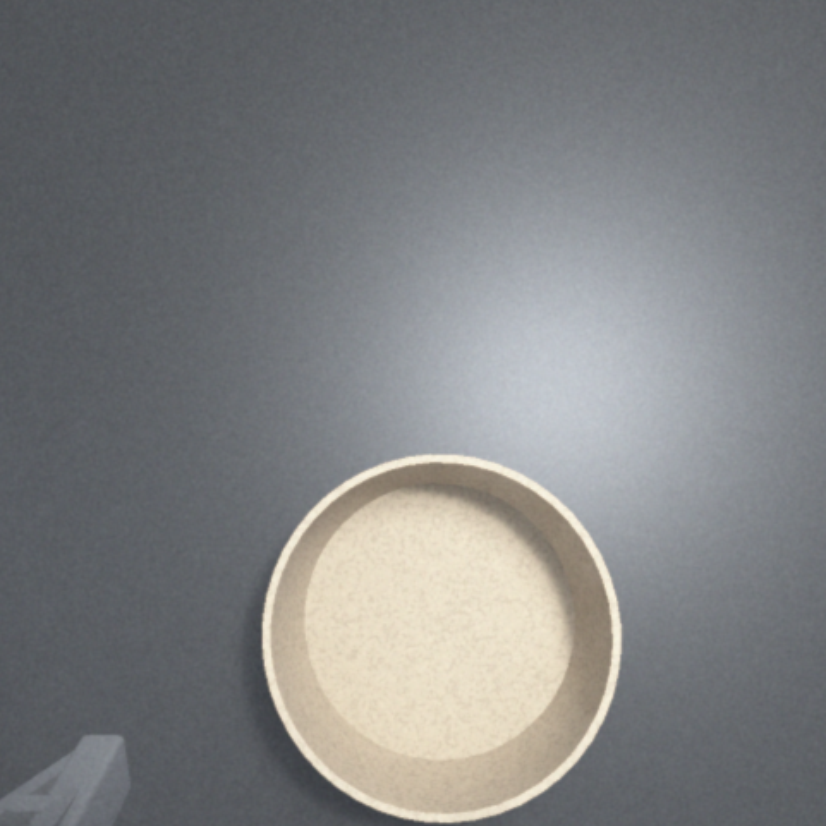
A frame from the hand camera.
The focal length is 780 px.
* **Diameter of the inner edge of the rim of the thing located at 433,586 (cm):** 13.6
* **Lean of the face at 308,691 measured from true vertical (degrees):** 9
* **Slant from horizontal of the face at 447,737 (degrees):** 0
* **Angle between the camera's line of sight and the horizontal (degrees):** 81
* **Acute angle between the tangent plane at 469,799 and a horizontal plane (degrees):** 89
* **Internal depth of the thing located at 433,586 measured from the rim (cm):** 5.3
